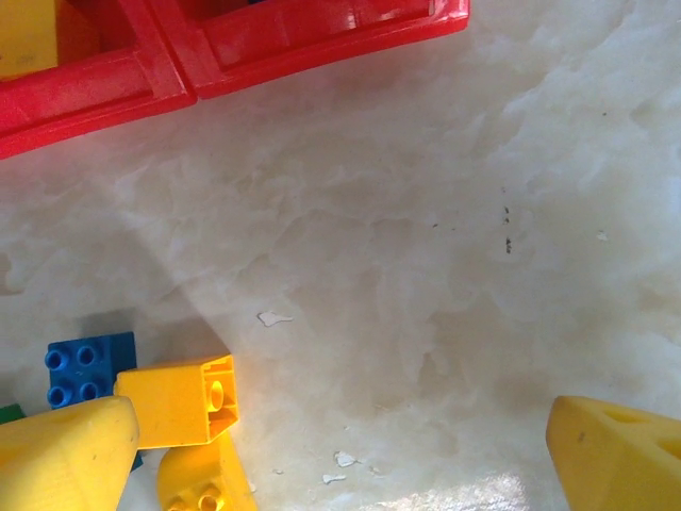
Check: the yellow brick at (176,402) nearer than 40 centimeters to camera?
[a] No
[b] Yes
[b] Yes
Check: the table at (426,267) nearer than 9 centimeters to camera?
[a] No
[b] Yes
[a] No
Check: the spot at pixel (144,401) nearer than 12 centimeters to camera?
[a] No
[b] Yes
[a] No
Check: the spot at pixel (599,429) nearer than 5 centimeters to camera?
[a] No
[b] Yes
[a] No
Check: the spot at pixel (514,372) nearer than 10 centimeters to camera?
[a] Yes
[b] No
[b] No
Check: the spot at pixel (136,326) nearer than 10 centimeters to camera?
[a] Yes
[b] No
[b] No
